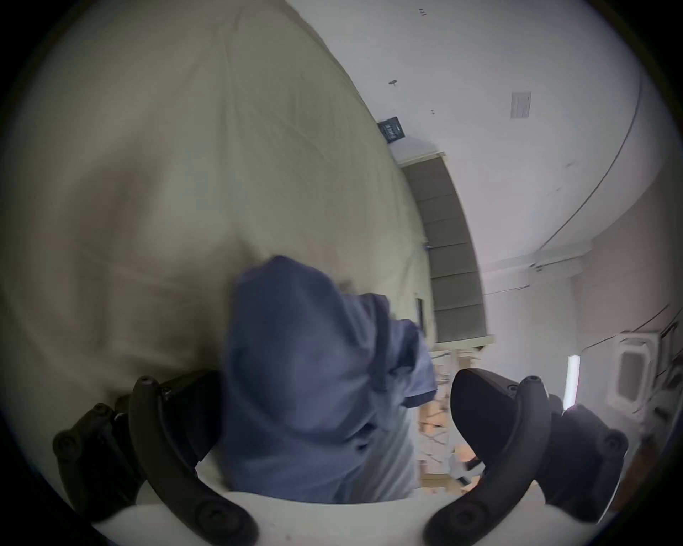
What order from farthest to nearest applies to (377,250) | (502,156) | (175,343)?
1. (502,156)
2. (377,250)
3. (175,343)

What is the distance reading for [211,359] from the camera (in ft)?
0.258

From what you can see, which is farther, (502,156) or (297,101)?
(502,156)

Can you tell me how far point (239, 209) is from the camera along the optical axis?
4.50 inches

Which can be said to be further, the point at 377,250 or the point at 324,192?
the point at 377,250

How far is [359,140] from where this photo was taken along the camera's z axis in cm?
40.8

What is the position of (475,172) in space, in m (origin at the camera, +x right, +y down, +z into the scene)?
(1.099, -0.831, 1.294)

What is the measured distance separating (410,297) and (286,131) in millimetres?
539

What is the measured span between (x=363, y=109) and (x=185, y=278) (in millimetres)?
816

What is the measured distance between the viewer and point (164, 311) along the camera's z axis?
0.067 meters

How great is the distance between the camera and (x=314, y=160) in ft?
0.682

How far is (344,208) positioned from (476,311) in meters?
0.949

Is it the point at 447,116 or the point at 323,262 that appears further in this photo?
the point at 447,116

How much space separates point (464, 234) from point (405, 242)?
0.519 m

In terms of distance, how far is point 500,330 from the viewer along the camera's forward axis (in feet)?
8.415

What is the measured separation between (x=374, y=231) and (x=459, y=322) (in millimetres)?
820

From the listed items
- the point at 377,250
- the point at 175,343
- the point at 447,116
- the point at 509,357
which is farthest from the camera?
the point at 509,357

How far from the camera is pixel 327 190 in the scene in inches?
8.81

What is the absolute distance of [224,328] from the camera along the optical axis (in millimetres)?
93

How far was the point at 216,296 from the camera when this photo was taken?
93mm

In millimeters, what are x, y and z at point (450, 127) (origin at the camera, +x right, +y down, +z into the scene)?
(679, -918, 924)

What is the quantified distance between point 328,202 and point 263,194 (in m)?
0.100

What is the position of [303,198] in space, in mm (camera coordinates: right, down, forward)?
(-36, -71, 179)
